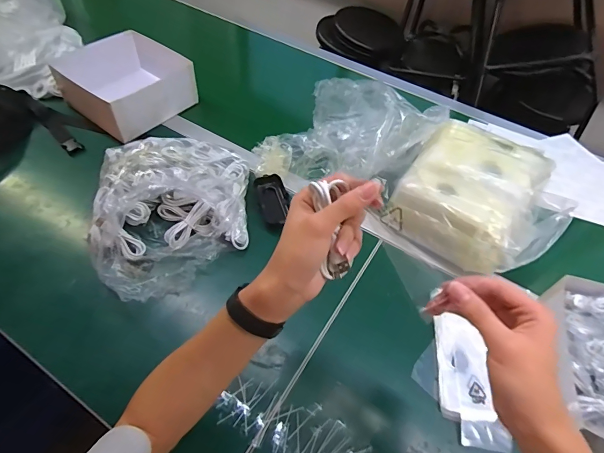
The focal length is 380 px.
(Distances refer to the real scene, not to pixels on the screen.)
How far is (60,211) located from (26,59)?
1.479 ft

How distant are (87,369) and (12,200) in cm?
34.2

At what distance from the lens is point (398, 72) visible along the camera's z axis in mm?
1550

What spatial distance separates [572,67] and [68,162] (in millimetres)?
1443

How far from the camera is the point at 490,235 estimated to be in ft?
1.748

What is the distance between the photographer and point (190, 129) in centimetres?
84.2

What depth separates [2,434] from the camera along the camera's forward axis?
101.9 centimetres

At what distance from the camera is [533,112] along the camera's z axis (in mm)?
1294

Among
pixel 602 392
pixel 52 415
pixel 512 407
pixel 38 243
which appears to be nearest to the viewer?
pixel 512 407

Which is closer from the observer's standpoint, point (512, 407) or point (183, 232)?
point (512, 407)

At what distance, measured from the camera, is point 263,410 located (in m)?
0.473

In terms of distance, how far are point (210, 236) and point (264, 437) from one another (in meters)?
0.292

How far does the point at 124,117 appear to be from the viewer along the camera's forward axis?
2.315 feet

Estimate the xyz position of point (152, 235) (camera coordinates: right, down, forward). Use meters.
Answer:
(-0.254, 0.016, 0.640)

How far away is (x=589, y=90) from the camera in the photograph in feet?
3.912

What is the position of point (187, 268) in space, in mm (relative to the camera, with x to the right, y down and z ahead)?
(-175, 64, 575)

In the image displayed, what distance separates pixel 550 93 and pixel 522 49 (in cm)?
17.5

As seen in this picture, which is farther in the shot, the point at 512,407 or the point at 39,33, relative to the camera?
the point at 39,33

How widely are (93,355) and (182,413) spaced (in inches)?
8.90

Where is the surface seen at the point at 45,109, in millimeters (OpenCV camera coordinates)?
(-530, -243, 778)

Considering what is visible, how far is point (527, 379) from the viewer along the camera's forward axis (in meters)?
0.277

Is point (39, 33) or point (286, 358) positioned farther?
point (39, 33)

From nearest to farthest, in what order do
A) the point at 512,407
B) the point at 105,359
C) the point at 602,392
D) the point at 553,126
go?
the point at 512,407 < the point at 602,392 < the point at 105,359 < the point at 553,126
